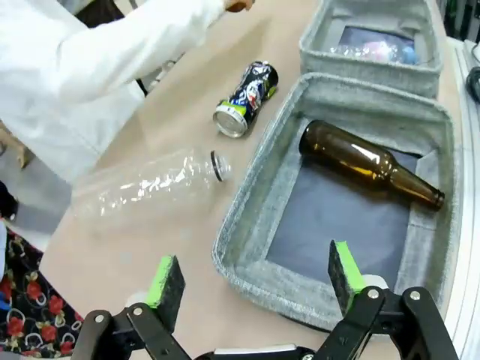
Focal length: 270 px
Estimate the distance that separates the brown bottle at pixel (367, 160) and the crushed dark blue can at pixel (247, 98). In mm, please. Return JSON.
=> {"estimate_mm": 201}
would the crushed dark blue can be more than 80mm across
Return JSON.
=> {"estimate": false}
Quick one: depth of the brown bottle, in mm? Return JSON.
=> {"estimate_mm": 301}
